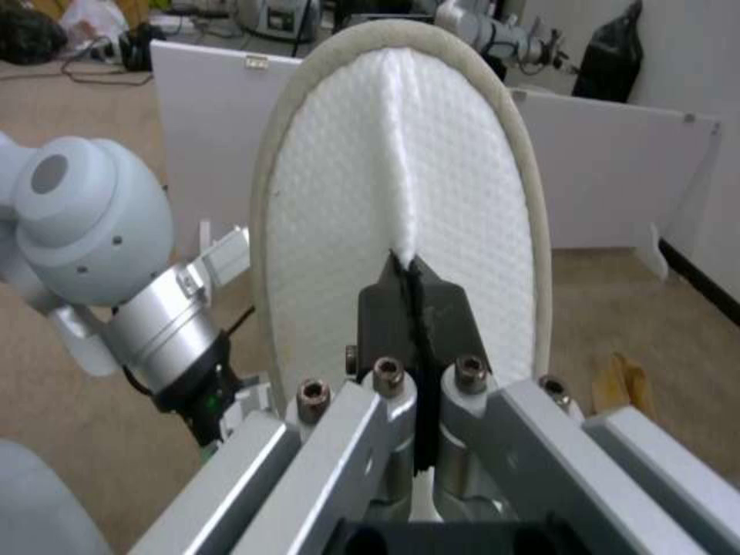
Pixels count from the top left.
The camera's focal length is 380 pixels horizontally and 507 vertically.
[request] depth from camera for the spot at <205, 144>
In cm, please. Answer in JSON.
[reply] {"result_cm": 87.8}
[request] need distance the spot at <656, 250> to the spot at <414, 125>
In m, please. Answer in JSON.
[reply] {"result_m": 1.668}
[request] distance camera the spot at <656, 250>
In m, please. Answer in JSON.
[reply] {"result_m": 1.420}
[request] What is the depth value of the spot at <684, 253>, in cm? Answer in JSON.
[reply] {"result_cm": 143.3}
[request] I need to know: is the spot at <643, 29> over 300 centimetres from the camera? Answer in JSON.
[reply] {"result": false}
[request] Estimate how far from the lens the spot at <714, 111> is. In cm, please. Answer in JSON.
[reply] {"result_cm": 135.3}
